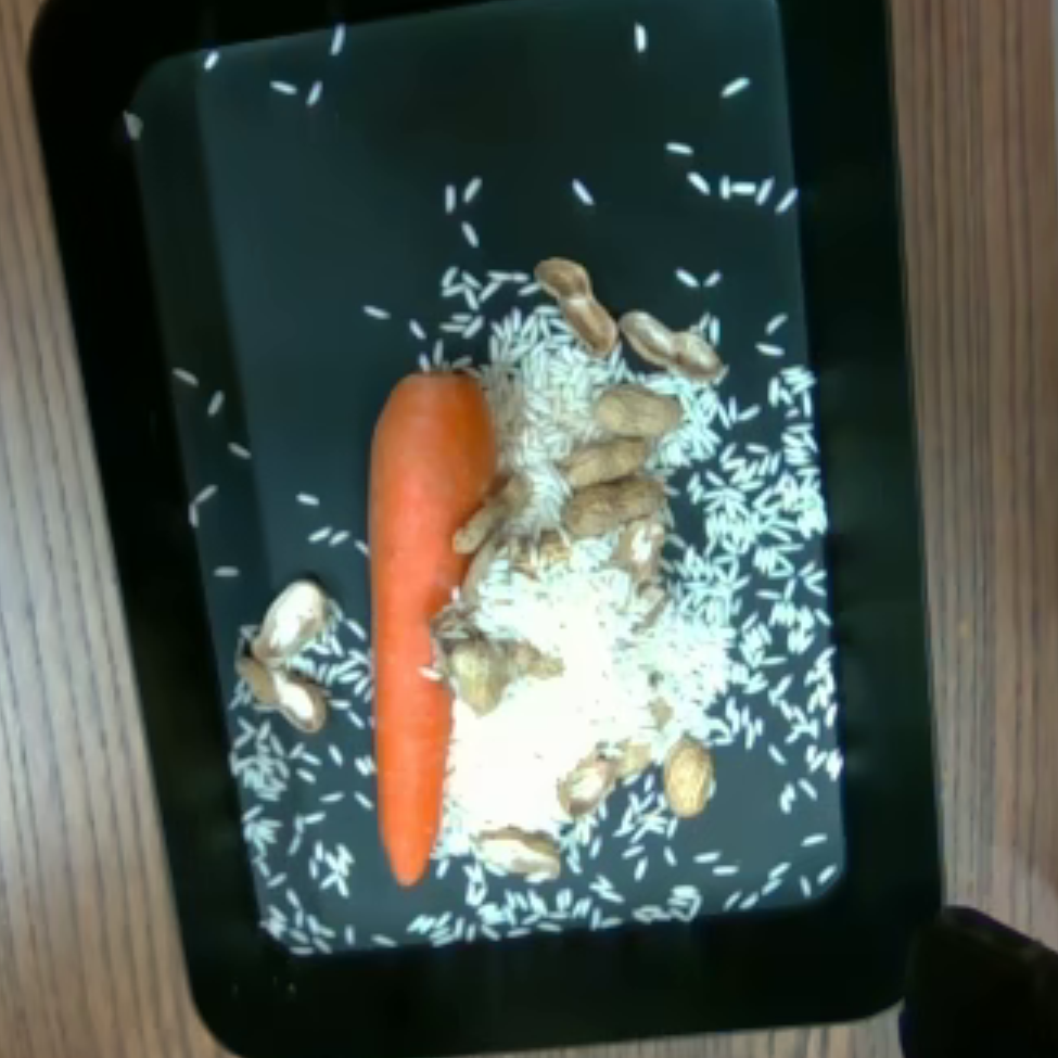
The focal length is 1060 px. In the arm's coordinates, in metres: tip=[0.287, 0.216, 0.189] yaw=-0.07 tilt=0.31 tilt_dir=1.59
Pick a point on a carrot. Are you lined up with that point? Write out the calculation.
Carrot: at (437, 441)
Where the gripper would land: (423, 616)
Offset right in the picture ≈ 0.003 m
Offset up in the picture ≈ 0.043 m
Picture right, in the arm's axes = (cos(yaw), sin(yaw)) = (cos(-0.07), sin(-0.07)) = (0.998, -0.070)
Picture up, in the arm's axes = (-sin(yaw), cos(yaw)) = (0.070, 0.998)
Move = offset right · picture right + offset up · picture up = 0.003 · (0.998, -0.070) + 0.043 · (0.070, 0.998) = (0.006, 0.043) m
Goal = tip + move = (0.287, 0.216) + (0.006, 0.043) = (0.293, 0.259) m
Length of the move = √(0.006² + 0.043²) = 0.043 m
Lined up (within 0.02 m)? 0.043 ≥ 0.02, so no
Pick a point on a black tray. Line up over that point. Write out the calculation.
Black tray: at (799, 965)
Where the gripper would land: (423, 616)
Offset right in the picture ≈ 0.106 m
Offset up in the picture ≈ -0.101 m
Picture right, in the arm's axes = (cos(yaw), sin(yaw)) = (cos(-0.07), sin(-0.07)) = (0.998, -0.070)
Picture up, in the arm's axes = (-sin(yaw), cos(yaw)) = (0.070, 0.998)
Move = offset right · picture right + offset up · picture up = 0.106 · (0.998, -0.070) + (-0.101) · (0.070, 0.998) = (0.099, -0.108) m
Goal = tip + move = (0.287, 0.216) + (0.099, -0.108) = (0.386, 0.108) m
Length of the move = √(0.099² + (-0.108)²) = 0.147 m
Already lined up (within 0.02 m)? 0.147 ≥ 0.02, so no
